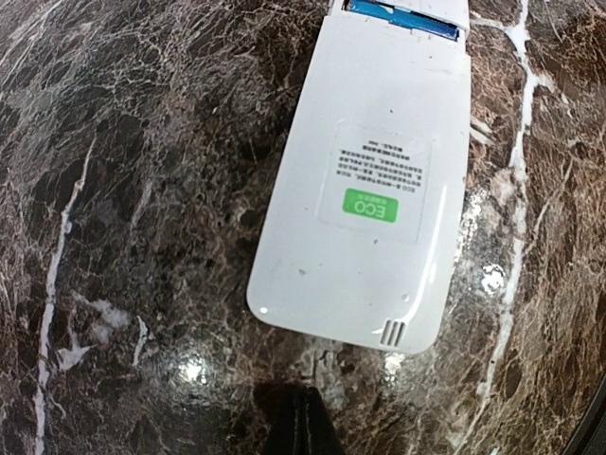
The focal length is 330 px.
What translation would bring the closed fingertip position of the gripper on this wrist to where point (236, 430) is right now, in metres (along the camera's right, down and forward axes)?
(-0.022, 0.014, 0.002)

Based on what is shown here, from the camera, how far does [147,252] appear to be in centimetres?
10.4

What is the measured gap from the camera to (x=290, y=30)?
4.47 inches

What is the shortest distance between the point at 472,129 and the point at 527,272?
0.188 ft

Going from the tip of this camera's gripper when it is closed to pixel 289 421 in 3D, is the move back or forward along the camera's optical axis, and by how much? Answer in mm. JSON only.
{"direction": "back", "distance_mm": 22}

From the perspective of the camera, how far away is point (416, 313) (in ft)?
0.266

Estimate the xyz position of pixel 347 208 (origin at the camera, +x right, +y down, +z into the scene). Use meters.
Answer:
(0.014, -0.005, 0.085)

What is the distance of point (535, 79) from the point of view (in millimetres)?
108

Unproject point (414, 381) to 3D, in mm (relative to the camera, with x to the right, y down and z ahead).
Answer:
(40, 51, 95)

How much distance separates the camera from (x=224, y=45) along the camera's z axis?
114 millimetres

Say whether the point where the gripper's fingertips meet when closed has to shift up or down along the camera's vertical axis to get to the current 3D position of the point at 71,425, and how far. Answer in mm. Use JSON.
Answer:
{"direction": "down", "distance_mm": 27}

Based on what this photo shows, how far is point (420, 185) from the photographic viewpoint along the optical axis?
8.5 cm

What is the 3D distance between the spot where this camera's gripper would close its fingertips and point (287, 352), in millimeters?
17

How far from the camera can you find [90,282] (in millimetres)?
103

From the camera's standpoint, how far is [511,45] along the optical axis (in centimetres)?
11.1

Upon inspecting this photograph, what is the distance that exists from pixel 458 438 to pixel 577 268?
82 mm

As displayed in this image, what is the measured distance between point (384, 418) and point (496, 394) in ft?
0.144

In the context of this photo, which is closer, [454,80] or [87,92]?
[454,80]

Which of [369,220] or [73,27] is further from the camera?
[73,27]

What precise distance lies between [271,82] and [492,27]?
0.109m

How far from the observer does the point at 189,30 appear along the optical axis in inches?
4.56

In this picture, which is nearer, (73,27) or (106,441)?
(106,441)

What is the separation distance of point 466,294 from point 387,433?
0.179 ft

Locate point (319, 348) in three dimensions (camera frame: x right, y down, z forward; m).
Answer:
(0.008, 0.038, 0.098)

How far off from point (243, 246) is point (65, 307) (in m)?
0.077
